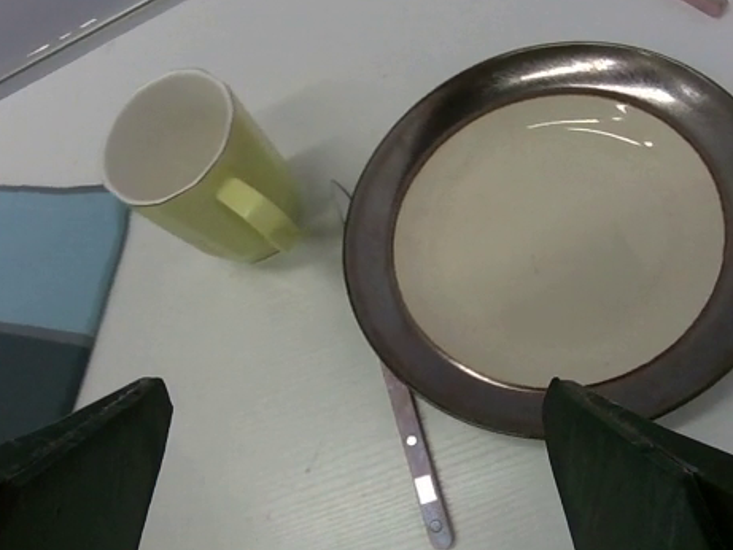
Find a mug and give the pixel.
(190, 164)
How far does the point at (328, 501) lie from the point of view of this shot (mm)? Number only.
343
